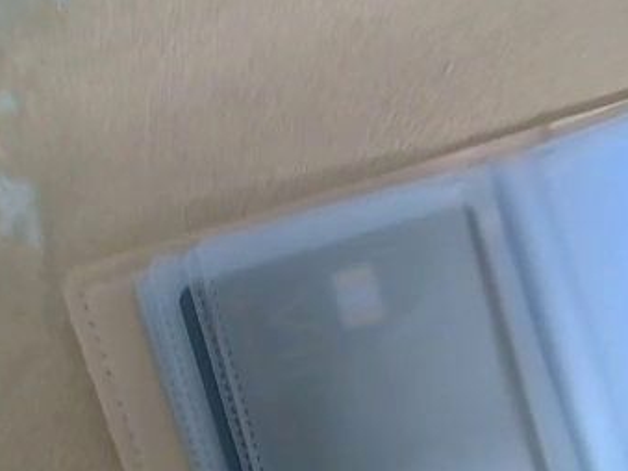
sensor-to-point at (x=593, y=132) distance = 15.4 centimeters
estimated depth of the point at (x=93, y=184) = 13.6 centimeters
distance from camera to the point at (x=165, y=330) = 12.7 centimeters
